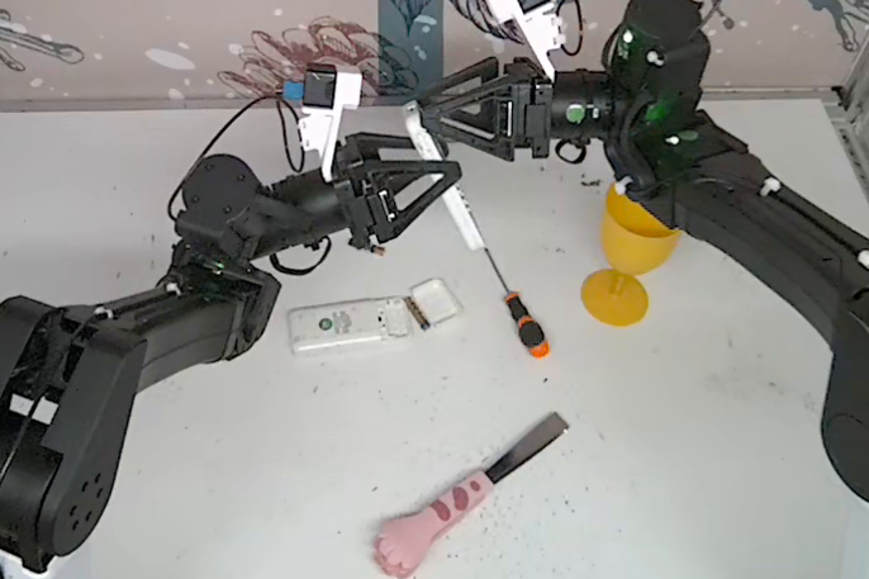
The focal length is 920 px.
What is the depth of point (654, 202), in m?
0.72
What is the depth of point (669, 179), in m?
0.69
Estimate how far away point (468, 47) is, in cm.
122.8
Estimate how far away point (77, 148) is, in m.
1.21
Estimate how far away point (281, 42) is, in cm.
121.8
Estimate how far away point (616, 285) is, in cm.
102.1
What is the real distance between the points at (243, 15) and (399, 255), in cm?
37.4
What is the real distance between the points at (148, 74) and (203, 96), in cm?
7.9
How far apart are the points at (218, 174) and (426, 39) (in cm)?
58.0
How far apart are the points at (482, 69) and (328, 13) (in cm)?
43.5
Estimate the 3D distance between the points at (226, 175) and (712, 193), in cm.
35.8
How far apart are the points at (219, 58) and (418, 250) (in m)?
0.39
